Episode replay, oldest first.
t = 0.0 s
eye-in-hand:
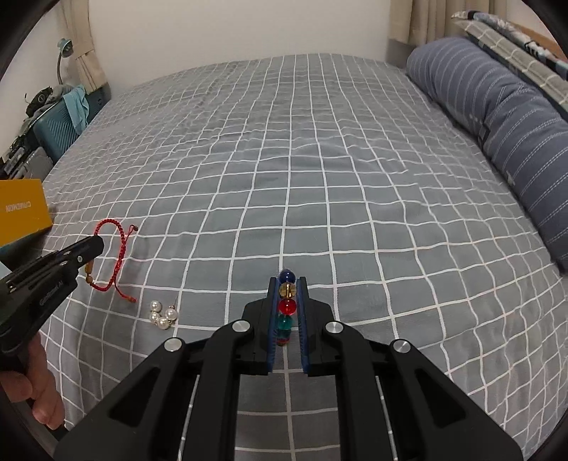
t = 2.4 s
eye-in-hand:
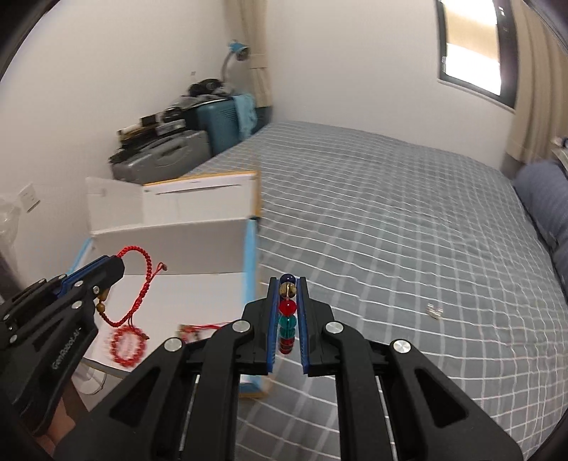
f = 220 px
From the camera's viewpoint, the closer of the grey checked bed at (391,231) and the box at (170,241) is the box.
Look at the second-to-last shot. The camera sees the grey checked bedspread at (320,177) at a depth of three hundred two millimetres.
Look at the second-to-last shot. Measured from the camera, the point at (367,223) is two hundred forty-one millimetres away.
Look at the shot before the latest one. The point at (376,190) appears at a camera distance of two hundred eighty-one millimetres.
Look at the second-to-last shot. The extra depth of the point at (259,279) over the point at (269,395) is sixty-seven millimetres.
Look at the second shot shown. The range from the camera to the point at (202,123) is nine hundred thirty-five millimetres.
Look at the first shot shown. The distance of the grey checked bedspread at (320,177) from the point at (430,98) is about six hundred fifty-six millimetres.
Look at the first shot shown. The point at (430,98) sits five hundred fifty-three millimetres from the camera.
